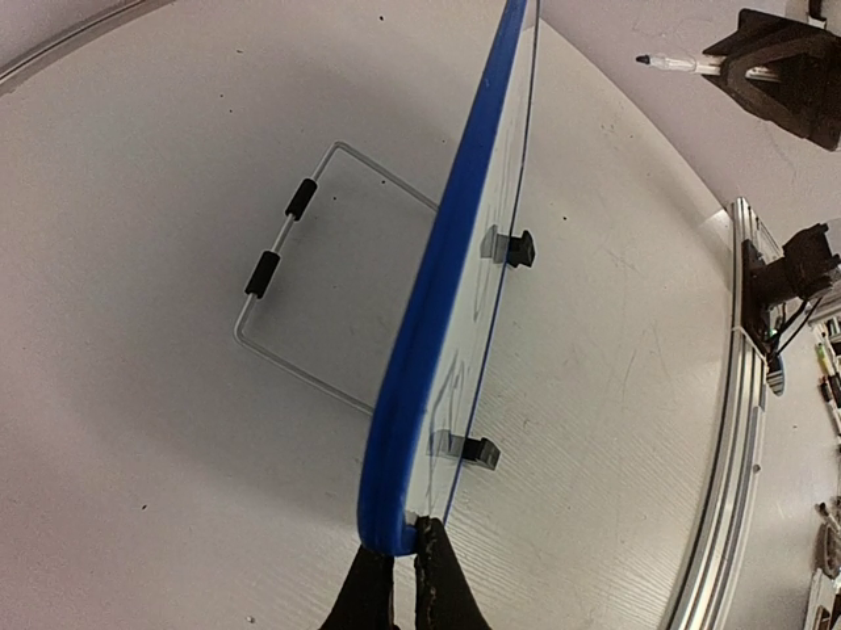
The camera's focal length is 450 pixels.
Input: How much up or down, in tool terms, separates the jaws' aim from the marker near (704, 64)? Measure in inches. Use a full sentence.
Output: To bring the jaws onto the marker near (704, 64) vertically in the wrist view, the gripper should travel 4.8 in up.
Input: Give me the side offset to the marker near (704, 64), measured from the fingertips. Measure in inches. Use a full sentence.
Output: The side-to-side move that centers the gripper on the marker near (704, 64) is 5.5 in to the right.
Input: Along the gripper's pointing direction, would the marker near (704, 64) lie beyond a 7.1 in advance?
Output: No
